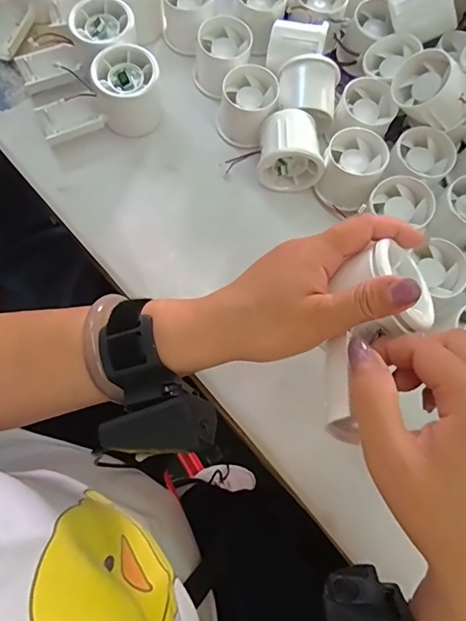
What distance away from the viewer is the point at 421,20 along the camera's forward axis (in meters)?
0.40

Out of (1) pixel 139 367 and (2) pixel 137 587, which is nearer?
(1) pixel 139 367

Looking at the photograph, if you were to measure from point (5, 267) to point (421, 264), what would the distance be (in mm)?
667

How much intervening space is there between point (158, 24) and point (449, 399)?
1.425 ft

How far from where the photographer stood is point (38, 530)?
0.24 meters

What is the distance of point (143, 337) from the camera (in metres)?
0.26

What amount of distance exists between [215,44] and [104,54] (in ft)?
0.35

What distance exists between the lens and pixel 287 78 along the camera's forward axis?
1.327 feet

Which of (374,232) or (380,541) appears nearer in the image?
(374,232)

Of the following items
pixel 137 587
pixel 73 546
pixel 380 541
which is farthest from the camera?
pixel 380 541

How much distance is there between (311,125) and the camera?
39.6 centimetres

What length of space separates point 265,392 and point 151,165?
0.23 m

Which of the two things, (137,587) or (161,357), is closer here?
(161,357)

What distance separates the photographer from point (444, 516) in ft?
0.67

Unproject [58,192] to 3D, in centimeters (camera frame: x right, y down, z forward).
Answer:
(-16.0, -10.9, 40.8)

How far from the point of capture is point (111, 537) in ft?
1.00

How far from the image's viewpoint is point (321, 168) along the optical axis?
0.39 meters

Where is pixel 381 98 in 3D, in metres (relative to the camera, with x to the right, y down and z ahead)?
(0.136, -0.196, 0.407)

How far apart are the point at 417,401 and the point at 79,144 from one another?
0.36 m

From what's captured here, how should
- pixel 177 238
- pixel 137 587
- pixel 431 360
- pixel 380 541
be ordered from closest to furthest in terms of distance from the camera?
pixel 431 360 < pixel 137 587 < pixel 380 541 < pixel 177 238

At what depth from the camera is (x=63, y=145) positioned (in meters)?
0.41

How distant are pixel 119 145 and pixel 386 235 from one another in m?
0.27

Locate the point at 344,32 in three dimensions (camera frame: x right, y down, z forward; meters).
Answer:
(0.113, -0.282, 0.443)
